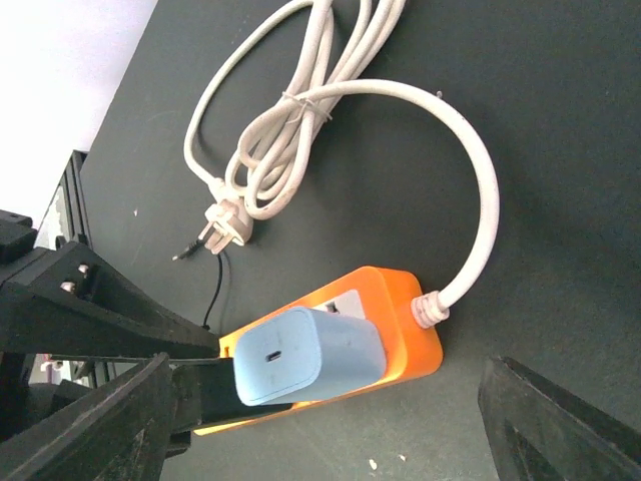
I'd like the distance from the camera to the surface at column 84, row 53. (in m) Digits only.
0.592

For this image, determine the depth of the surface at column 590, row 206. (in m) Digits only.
0.145

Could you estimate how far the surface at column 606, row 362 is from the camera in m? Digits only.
0.133

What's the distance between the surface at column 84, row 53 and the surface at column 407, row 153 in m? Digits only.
0.607

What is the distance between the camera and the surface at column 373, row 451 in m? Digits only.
0.186

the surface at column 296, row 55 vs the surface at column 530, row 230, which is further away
surface at column 296, row 55

